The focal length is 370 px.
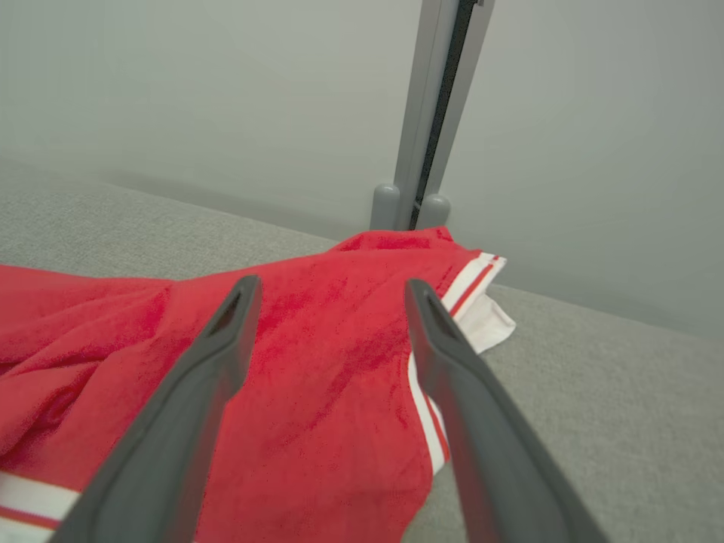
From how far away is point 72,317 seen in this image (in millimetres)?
177

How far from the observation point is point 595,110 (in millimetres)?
382

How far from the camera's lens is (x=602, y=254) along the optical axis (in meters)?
0.501

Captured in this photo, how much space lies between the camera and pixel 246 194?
0.625m

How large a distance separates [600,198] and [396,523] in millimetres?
441

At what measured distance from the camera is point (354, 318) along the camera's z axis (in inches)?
7.70

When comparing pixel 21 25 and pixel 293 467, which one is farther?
pixel 21 25

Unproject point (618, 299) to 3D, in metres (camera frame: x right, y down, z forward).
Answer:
(0.364, 0.039, 0.543)

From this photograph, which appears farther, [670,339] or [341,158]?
[341,158]

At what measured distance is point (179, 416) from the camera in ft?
0.209

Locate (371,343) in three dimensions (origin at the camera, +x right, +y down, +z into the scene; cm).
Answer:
(0.5, 3.7, 19.3)

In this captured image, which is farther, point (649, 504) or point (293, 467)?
point (649, 504)

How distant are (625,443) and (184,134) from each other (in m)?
0.640

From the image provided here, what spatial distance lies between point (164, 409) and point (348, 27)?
43.7 cm

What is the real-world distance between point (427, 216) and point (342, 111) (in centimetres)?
18.6

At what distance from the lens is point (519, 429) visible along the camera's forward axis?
6.6 cm

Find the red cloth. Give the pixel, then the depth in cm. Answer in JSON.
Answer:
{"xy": [45, 355], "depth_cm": 15.6}

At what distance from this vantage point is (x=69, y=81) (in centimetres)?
55.7
